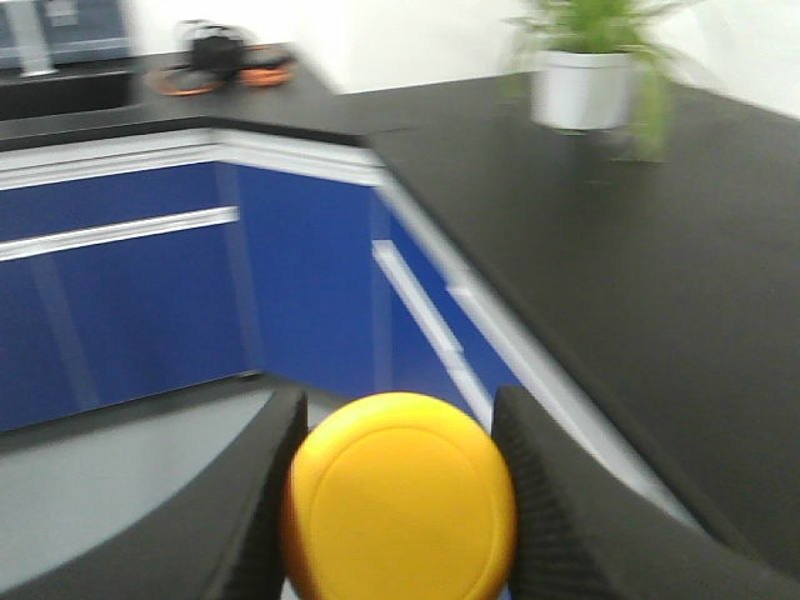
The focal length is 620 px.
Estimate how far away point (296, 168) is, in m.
1.260
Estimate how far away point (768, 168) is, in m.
0.918
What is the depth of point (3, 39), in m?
1.625
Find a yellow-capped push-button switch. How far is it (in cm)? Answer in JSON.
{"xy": [398, 503], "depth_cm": 9.0}
